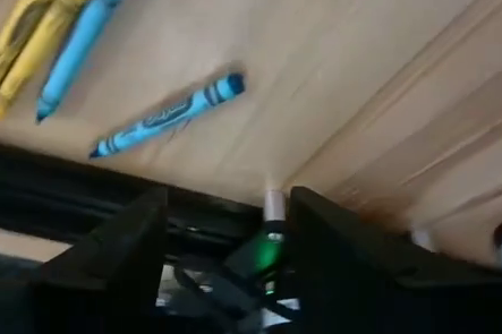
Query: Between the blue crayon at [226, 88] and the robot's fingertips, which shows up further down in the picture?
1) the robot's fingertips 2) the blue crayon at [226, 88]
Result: 1
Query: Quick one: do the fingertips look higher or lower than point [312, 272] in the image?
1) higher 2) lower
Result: 1
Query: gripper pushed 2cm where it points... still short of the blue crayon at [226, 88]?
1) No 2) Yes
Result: 2
